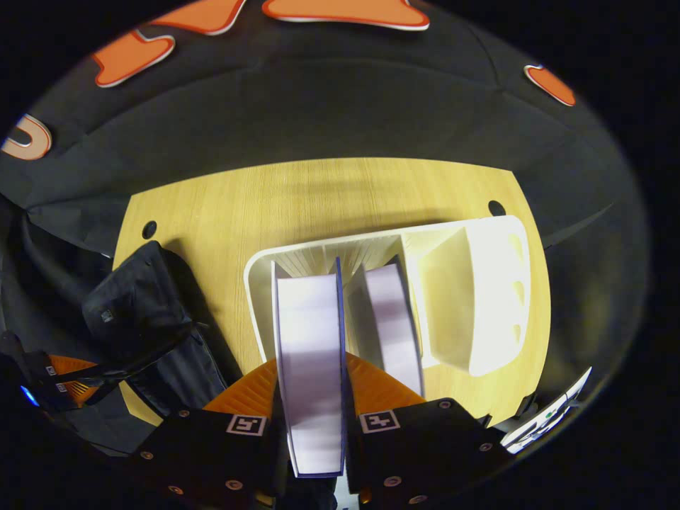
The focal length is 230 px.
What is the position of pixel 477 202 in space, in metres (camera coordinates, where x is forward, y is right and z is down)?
(0.445, 0.324, -0.137)

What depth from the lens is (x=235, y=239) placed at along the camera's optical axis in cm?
41.0

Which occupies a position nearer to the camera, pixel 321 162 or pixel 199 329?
pixel 199 329

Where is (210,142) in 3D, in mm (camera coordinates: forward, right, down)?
(307, -219, -232)

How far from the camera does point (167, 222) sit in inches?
16.58

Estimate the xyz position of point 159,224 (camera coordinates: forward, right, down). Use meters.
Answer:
(0.420, -0.433, -0.091)

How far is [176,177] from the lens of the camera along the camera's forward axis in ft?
1.33

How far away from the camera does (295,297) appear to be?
134mm

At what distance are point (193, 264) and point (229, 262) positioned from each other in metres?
0.09

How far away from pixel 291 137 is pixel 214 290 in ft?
1.16

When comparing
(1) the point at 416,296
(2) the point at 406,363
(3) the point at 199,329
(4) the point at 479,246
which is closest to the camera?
(2) the point at 406,363

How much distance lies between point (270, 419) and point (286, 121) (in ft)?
1.29

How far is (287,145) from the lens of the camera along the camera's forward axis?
14.83 inches

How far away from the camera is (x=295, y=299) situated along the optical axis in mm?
134

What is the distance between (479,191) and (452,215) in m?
0.13

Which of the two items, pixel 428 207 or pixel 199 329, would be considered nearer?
pixel 199 329

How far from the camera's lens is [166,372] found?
0.29 meters

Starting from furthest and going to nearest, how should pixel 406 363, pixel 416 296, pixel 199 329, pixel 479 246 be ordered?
pixel 416 296 → pixel 199 329 → pixel 479 246 → pixel 406 363

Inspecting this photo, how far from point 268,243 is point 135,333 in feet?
1.06

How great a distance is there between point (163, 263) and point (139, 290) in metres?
0.08

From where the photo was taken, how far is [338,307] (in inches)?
5.28

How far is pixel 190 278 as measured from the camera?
1.228ft

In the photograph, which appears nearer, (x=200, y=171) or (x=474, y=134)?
(x=474, y=134)
